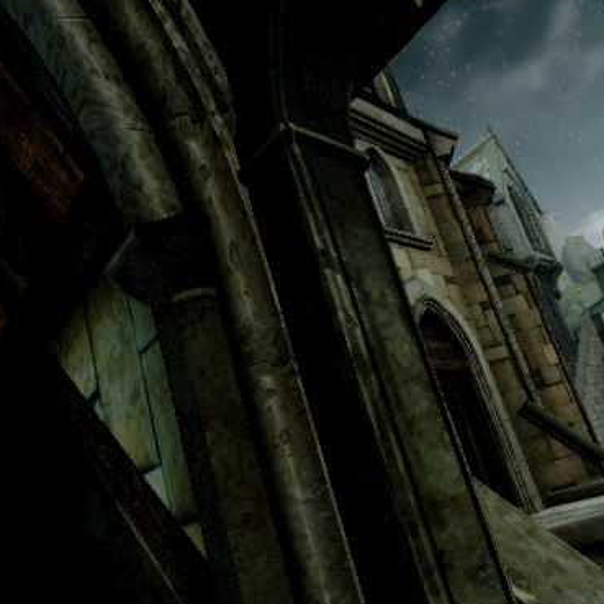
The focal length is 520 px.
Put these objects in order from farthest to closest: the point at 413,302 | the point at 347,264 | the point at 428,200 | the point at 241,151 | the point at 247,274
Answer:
the point at 428,200, the point at 413,302, the point at 241,151, the point at 247,274, the point at 347,264

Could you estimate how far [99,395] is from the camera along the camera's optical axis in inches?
88.4

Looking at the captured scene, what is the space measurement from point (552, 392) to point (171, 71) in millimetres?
11547

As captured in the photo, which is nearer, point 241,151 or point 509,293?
point 241,151

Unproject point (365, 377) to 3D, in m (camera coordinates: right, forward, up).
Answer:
(0.14, 1.11, -0.16)

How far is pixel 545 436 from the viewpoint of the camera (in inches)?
355

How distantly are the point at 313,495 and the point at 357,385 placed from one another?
28 centimetres

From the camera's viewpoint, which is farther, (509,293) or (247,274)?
(509,293)

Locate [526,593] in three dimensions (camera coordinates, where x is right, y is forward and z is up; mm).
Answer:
(714, 1525, -923)

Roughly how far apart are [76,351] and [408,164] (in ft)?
32.3

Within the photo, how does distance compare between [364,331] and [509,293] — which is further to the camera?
[509,293]

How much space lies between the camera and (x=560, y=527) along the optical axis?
478 cm

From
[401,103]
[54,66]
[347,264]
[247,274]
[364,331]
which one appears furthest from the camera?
[401,103]

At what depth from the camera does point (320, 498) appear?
1.14 m

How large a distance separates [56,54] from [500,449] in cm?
863

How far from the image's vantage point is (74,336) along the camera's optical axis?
2479 millimetres

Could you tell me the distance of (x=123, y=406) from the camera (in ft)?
6.76

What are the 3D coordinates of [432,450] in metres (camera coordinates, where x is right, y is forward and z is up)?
(0.30, 1.13, -0.34)

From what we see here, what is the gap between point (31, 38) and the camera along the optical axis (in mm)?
1614

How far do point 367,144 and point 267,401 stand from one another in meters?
9.75

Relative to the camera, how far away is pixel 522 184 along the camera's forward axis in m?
35.5

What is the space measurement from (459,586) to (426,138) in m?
11.5

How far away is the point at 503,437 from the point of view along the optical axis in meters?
8.61
